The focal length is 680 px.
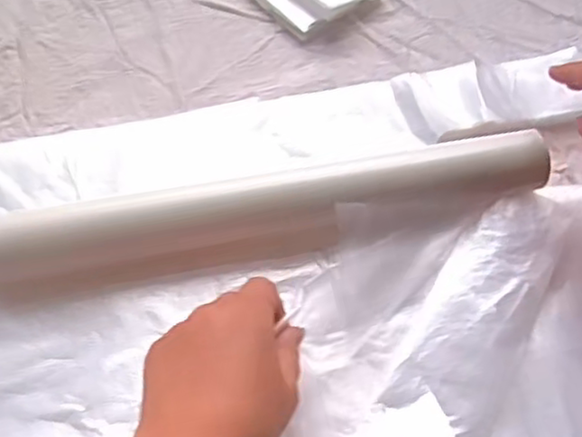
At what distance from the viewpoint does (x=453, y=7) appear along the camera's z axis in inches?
21.46

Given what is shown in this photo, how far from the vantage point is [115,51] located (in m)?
0.517

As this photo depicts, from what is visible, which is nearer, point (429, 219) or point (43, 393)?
point (43, 393)

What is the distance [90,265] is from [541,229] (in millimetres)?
275

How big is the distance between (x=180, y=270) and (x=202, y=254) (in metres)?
0.018

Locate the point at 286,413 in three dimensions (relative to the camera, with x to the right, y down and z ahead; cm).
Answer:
(-0.2, 9.2, 32.0)

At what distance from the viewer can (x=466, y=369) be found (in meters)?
0.381

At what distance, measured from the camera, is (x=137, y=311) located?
1.310 feet

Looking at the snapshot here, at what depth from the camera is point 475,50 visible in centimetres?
52.1

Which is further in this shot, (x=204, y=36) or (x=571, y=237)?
(x=204, y=36)

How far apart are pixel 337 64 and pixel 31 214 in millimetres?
245

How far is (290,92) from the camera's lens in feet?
1.633

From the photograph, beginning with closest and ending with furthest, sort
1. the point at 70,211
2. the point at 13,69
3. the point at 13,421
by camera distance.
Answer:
the point at 13,421, the point at 70,211, the point at 13,69

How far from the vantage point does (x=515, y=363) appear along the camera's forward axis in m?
0.385

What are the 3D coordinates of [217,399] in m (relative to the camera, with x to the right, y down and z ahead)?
(-0.032, 0.081, 0.302)

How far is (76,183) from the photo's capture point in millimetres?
447

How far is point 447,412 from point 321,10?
1.013ft

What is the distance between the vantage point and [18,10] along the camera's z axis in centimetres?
53.7

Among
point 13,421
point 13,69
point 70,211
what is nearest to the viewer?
point 13,421

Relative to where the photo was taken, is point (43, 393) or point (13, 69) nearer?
point (43, 393)

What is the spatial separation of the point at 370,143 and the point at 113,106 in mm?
186

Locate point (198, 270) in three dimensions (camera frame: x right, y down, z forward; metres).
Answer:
(-0.057, 0.032, 0.417)

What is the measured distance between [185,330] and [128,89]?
23.6cm
